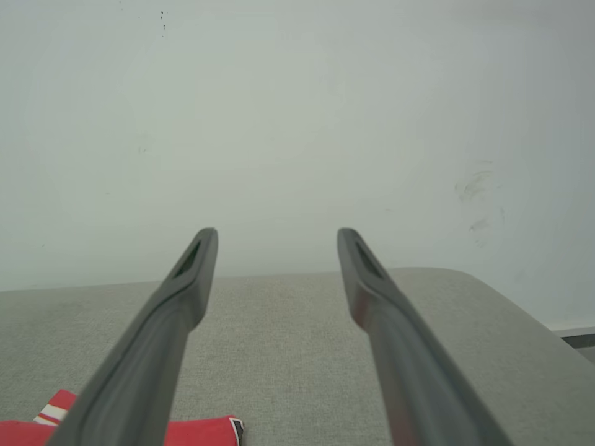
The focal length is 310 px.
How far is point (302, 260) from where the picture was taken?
0.73 meters

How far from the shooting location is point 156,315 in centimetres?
7.0

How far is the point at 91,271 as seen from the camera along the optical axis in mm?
730

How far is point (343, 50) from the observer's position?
61.4 cm

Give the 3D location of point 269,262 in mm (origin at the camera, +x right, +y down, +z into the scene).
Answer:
(-69, 96, 729)

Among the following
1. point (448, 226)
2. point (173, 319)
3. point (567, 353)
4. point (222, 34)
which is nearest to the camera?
point (173, 319)

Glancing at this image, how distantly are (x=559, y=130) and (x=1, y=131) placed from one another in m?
1.25

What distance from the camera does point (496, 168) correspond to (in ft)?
2.31

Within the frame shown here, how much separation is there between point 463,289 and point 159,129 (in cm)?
66.7

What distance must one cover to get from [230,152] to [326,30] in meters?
0.31

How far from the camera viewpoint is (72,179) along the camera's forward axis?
0.67 m

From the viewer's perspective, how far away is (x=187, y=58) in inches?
23.82

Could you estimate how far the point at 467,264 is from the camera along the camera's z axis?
2.506 ft

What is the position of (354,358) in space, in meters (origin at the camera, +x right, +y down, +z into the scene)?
(0.063, 0.151, 0.345)

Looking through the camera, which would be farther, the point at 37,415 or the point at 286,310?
the point at 286,310

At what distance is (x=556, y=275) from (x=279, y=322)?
2.491ft

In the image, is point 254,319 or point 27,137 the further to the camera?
point 27,137

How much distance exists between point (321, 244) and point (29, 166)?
0.71m

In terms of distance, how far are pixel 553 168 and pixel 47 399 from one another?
98.4 centimetres

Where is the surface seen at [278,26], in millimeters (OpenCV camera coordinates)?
(-38, -391, 596)

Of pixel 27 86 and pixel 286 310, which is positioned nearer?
pixel 286 310

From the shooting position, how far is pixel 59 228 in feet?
2.29

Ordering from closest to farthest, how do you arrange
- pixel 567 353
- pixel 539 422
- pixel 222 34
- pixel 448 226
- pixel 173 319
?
pixel 173 319, pixel 539 422, pixel 567 353, pixel 222 34, pixel 448 226
